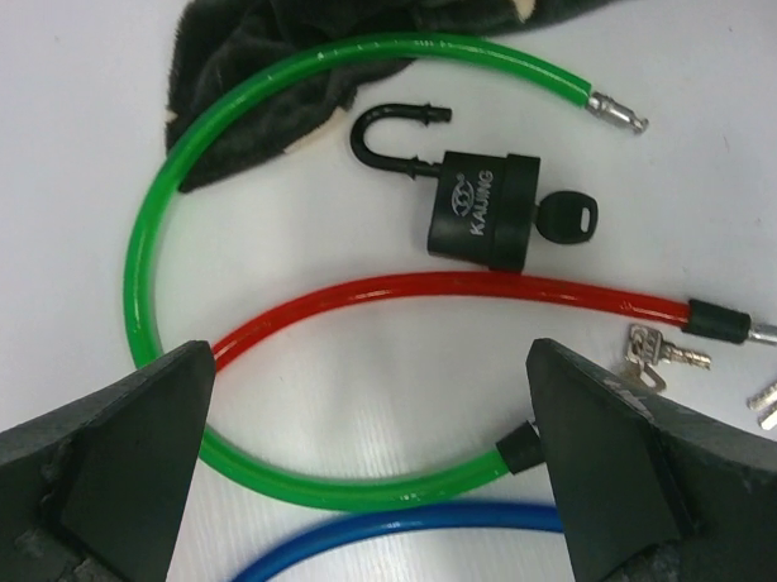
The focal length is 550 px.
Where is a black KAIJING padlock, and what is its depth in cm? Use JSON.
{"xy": [485, 215], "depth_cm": 25.8}
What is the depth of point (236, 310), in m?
0.291
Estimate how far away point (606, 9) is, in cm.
29.4
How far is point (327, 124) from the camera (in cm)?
29.2
